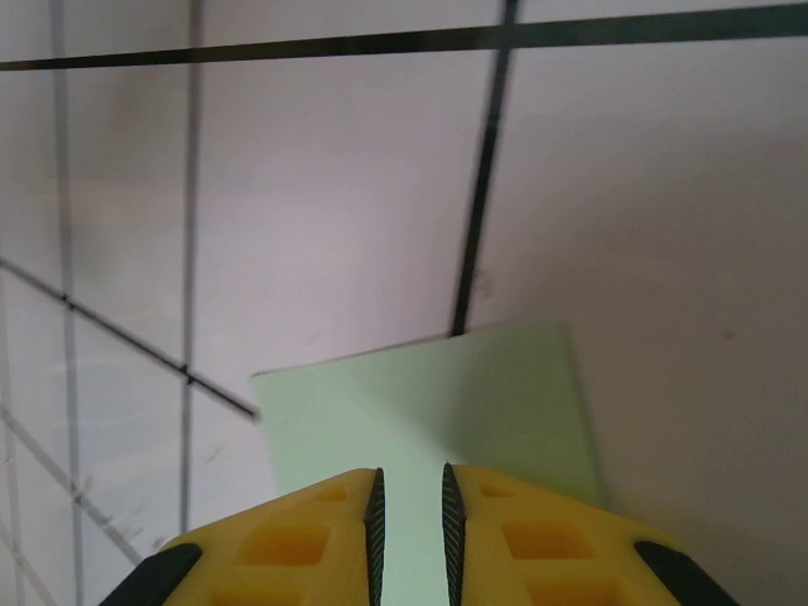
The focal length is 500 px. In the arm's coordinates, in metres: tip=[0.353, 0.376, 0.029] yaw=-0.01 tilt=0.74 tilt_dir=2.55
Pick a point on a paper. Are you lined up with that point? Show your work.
Paper: at (429, 398)
Going straight down, the gripper lands at: (459, 464)
Error right in the picture ≈ -0.007 m
Error up in the picture ≈ 0.013 m
Picture right, in the arm's axes = (cos(yaw), sin(yaw)) = (cos(-0.01), sin(-0.01)) = (1.000, -0.010)
Picture up, in the arm's axes = (-sin(yaw), cos(yaw)) = (0.010, 1.000)
Move = error right × picture right + error up × picture up = -0.007 × (1.000, -0.010) + 0.013 × (0.010, 1.000) = (-0.007, 0.013) m
Target = tip + move = (0.353, 0.376) + (-0.007, 0.013) = (0.346, 0.389) m
Distance to move = √((-0.007)² + 0.013²) = 0.015 m
Lined up (within 0.02 m)? 0.015 < 0.02, so yes
